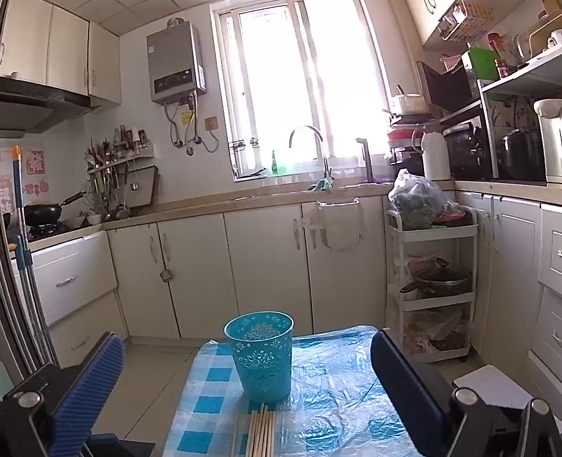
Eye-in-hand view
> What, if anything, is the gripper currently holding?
Nothing
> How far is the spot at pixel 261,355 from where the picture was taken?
0.51 m
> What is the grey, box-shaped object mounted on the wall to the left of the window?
It appears to be a wall-mounted water heater, with pipes and hoses beneath it.
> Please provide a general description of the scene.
The photo shows a kitchen with pale cabinets along the walls, a bright window and a counter crowded with cookware and appliances. In the foreground, between two dark gripper fingers, a table with a shiny blue-and-white covering holds a turquoise container and several thin wooden sticks.
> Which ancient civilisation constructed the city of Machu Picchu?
The Inca civilisation
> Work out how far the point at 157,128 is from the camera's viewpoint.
1.95 m
